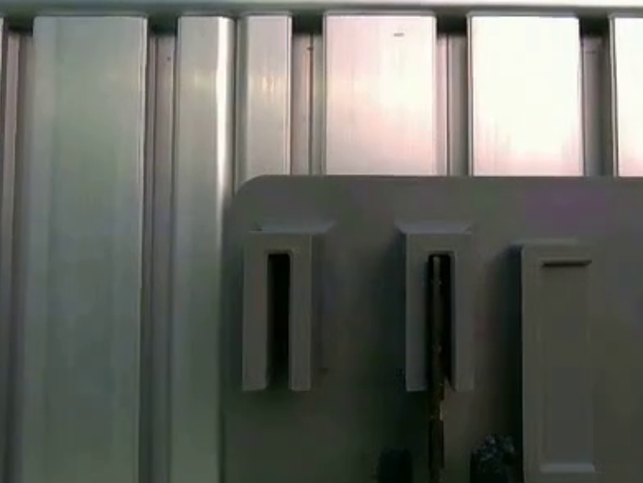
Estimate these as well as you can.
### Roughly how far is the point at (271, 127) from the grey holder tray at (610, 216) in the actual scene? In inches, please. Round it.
About 4 in, straight-line.

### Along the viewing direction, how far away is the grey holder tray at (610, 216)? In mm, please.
Looks like 163 mm.

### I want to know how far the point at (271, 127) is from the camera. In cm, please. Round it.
Its depth is about 18 cm.

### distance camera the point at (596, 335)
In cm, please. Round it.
16 cm from the camera.

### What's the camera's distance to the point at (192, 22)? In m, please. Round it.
0.18 m.

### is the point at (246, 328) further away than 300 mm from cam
No

